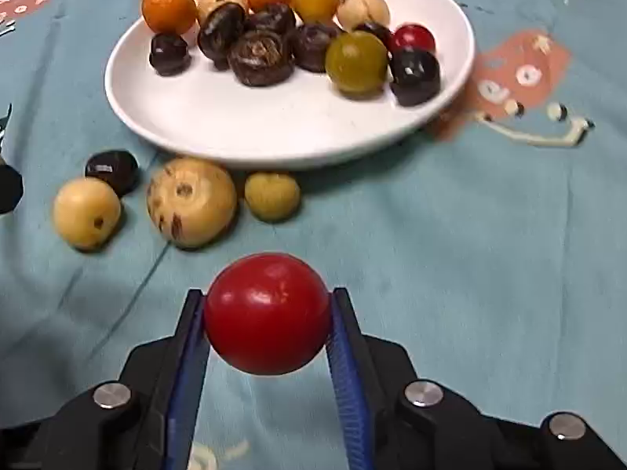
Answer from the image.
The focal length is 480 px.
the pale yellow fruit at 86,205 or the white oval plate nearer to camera The pale yellow fruit.
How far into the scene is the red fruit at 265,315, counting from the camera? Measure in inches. Approx. 4.0 inches.
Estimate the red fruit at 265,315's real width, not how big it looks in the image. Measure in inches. Approx. 1.1 inches.
